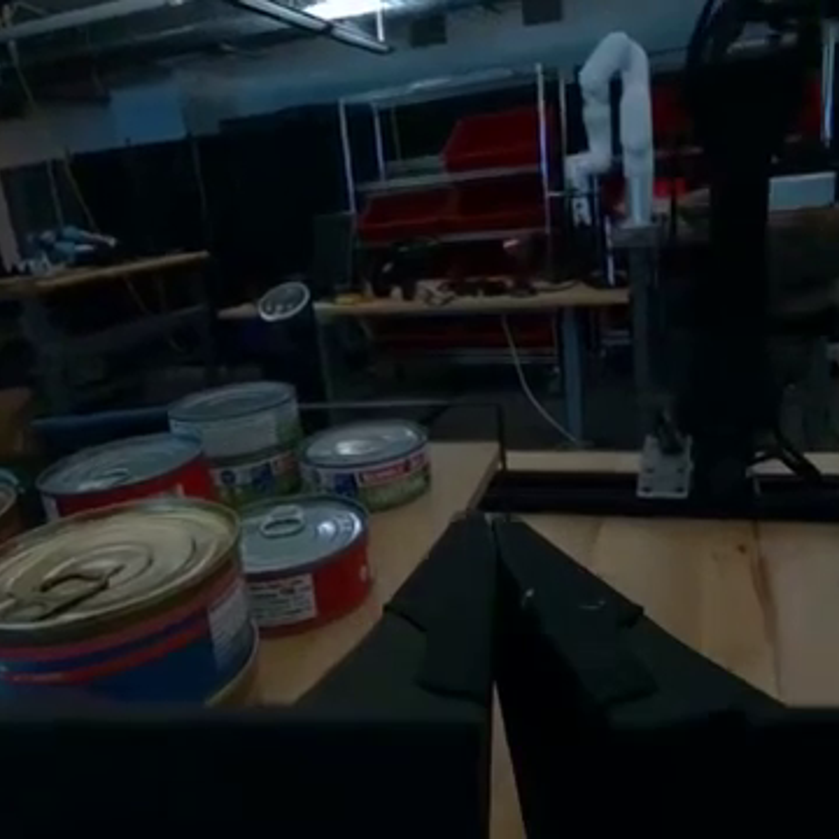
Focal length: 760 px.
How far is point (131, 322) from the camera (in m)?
3.844
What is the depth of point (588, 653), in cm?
6.7
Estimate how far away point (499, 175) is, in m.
3.766
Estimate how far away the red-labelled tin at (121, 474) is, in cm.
36.4
